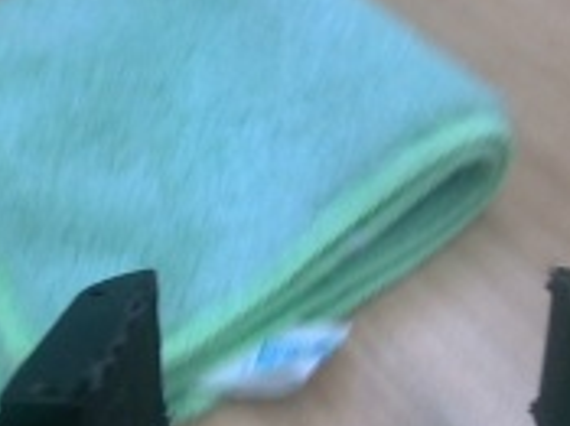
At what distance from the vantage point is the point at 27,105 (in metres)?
0.18

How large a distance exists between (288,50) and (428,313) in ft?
0.24

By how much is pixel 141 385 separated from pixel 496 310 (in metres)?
0.10

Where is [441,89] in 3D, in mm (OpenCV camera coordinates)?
(35, -28, 162)

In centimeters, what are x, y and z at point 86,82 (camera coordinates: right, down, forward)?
(-5.0, -3.3, 18.3)

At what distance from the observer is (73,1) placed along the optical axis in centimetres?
20.1

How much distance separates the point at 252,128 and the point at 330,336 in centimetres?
5.4

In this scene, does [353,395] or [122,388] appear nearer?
[122,388]

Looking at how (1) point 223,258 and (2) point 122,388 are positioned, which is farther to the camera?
(1) point 223,258

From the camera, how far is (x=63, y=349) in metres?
0.07

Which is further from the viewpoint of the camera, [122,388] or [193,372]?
[193,372]

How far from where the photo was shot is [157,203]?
6.37 inches

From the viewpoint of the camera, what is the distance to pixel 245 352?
0.14 m

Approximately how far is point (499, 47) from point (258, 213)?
3.62 inches

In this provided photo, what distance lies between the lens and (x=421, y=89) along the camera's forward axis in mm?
163

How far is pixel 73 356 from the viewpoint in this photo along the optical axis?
0.07 meters

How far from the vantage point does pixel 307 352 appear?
0.14m
